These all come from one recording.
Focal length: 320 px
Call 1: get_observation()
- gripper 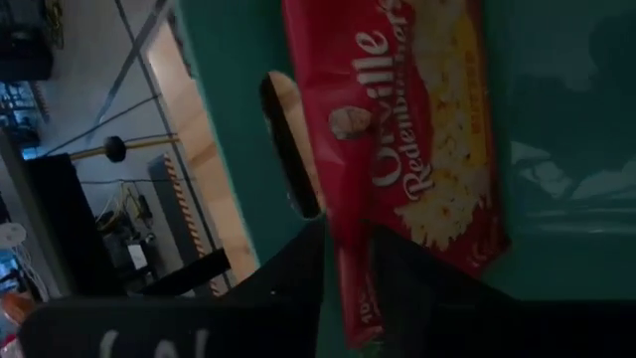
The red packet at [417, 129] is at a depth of 4.6 inches.
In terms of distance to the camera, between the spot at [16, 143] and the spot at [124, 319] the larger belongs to the spot at [16, 143].
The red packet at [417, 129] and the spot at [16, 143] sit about 20.1 inches from each other.
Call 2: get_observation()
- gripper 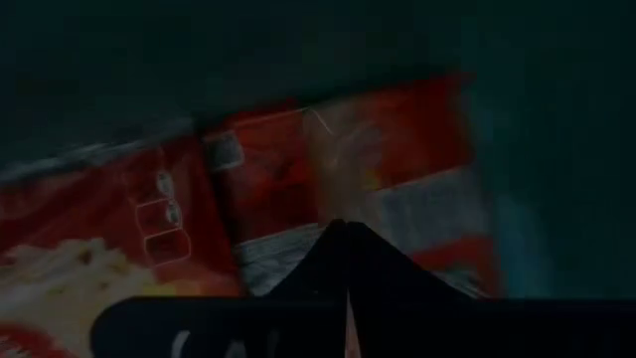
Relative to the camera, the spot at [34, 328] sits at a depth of 5.4 inches.
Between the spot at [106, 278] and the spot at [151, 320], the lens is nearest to the spot at [151, 320].
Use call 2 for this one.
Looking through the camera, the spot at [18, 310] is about 5.3 inches away.
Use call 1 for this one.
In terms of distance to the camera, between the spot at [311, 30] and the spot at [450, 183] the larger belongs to the spot at [450, 183].
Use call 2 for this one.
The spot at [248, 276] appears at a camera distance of 5.5 inches.
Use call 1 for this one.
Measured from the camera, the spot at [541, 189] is 6.0 inches away.
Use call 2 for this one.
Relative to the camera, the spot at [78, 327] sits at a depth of 5.5 inches.
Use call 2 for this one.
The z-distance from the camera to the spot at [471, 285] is 6.1 inches.
